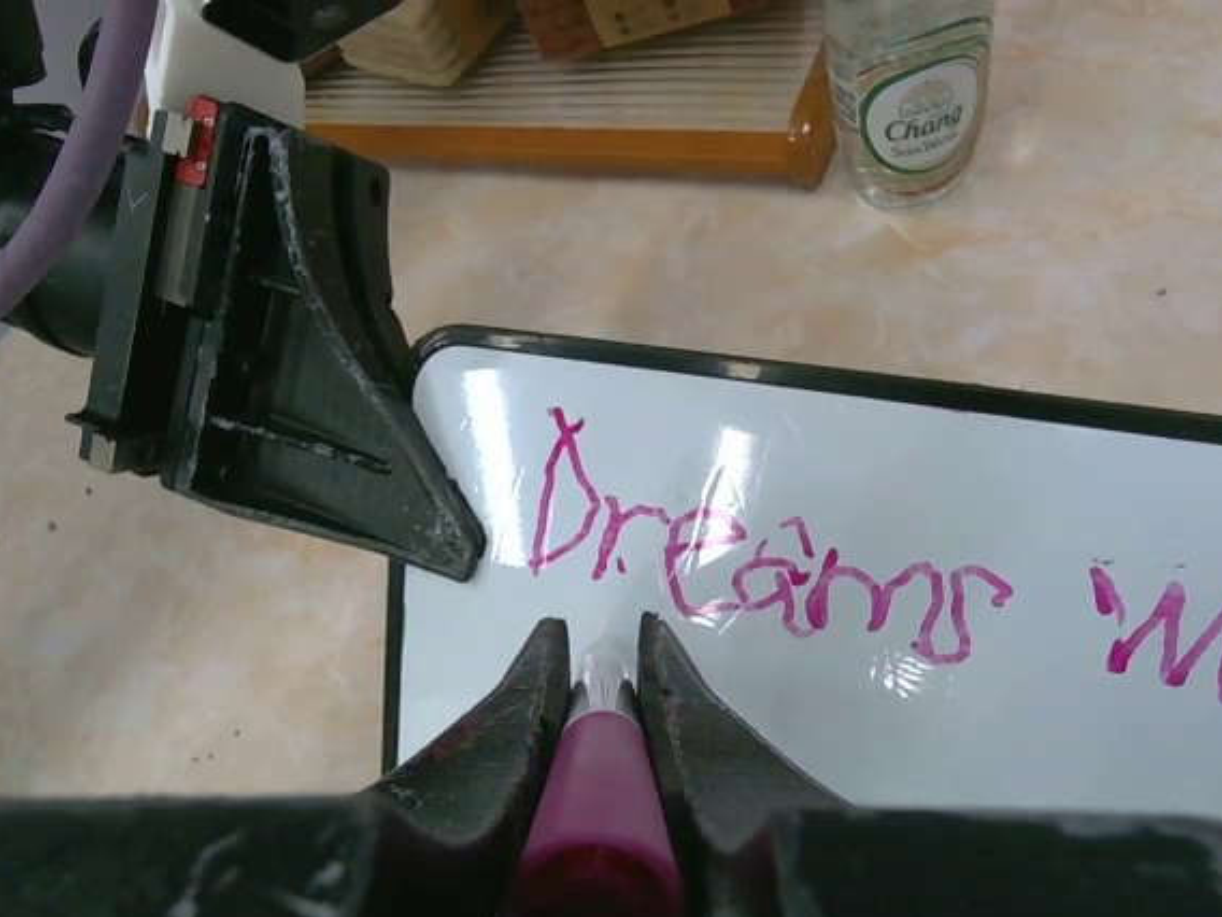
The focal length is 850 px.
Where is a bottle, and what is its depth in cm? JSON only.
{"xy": [906, 59], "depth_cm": 32.4}
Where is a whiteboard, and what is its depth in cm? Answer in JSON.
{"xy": [964, 603], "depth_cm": 18.6}
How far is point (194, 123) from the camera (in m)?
0.20
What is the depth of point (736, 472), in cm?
20.1
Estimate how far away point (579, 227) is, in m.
0.46
